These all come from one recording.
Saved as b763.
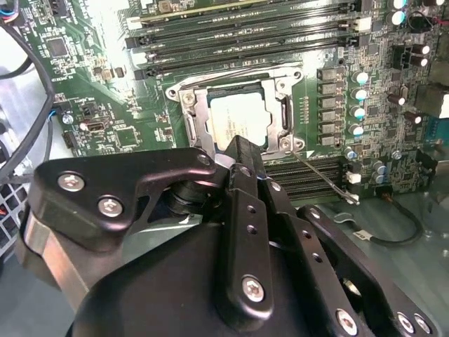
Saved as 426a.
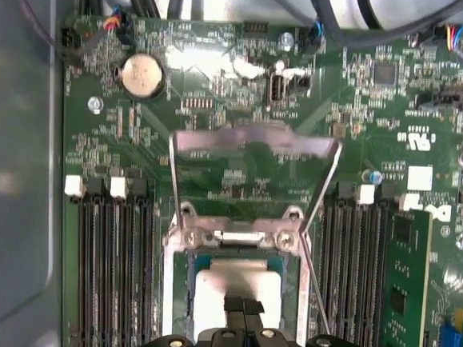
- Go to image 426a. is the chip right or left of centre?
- Right.
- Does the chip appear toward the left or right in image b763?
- Left.
